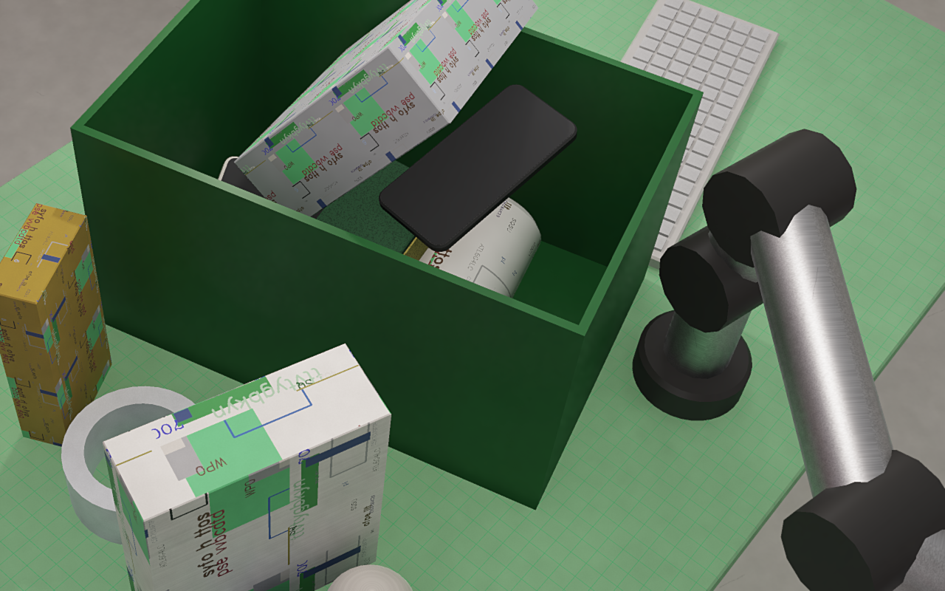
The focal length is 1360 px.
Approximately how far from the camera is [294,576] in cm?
93.8

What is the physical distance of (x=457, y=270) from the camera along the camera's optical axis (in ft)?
3.330

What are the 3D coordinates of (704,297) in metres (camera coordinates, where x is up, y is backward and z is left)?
(-0.001, -0.997, -0.170)

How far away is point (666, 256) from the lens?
3.323 ft

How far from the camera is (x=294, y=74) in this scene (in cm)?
118.2

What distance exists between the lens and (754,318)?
117.8 centimetres

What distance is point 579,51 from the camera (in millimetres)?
1037

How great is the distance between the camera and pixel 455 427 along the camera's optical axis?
99.9cm

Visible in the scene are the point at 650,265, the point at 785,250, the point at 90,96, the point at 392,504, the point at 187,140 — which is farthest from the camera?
the point at 90,96

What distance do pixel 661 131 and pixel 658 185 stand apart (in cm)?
10.9

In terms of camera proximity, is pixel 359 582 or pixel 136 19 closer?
pixel 359 582

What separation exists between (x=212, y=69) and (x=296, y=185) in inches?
8.02

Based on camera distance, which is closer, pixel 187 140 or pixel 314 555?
pixel 314 555

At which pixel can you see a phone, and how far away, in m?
[477,167], 1.007 m

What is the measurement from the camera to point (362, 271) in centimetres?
91.2

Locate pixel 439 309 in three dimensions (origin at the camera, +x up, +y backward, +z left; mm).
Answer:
(-10, -907, 22)

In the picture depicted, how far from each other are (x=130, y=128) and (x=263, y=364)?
20.3 centimetres

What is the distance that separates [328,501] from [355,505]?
0.030 meters
